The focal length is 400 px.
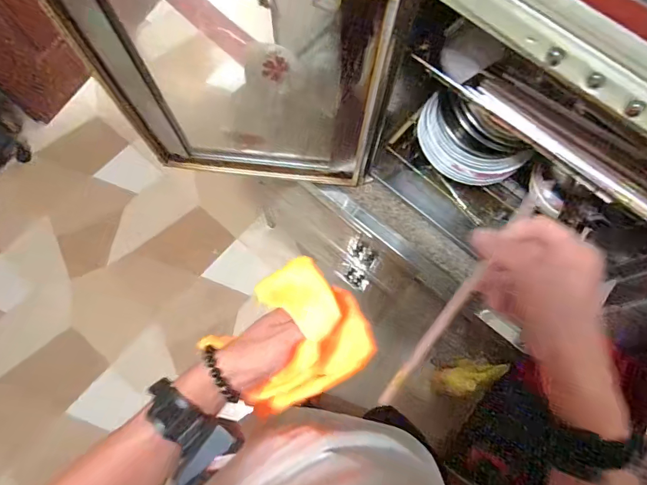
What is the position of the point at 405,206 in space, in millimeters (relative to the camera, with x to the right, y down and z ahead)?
(175, -77, 851)

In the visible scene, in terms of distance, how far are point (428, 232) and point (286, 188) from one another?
752 mm

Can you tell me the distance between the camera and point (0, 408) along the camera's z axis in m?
1.389

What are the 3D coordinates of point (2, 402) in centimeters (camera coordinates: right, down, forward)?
(-111.5, 55.5, 139.2)

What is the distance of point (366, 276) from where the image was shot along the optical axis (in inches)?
48.22

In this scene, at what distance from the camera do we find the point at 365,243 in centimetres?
93.2

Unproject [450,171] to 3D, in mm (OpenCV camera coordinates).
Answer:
(227, -126, 715)

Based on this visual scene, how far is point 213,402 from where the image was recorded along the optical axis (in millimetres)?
397

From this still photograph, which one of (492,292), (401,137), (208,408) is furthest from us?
(401,137)

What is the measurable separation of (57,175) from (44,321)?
21.57 inches

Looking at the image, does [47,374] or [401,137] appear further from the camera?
[47,374]

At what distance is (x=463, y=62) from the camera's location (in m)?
0.518

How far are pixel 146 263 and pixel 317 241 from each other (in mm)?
660

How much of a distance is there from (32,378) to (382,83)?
1.596 m

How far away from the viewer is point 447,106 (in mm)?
660

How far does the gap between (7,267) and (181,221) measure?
2.184 ft

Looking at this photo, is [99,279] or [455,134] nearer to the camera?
[455,134]

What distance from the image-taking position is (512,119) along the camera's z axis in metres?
0.530

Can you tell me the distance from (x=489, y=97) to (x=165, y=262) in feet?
4.359

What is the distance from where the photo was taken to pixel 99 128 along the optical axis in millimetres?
1602

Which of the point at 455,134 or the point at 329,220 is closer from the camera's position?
the point at 455,134

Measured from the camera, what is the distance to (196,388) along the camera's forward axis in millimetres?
390

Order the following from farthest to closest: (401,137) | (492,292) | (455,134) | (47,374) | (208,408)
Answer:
1. (47,374)
2. (401,137)
3. (455,134)
4. (208,408)
5. (492,292)
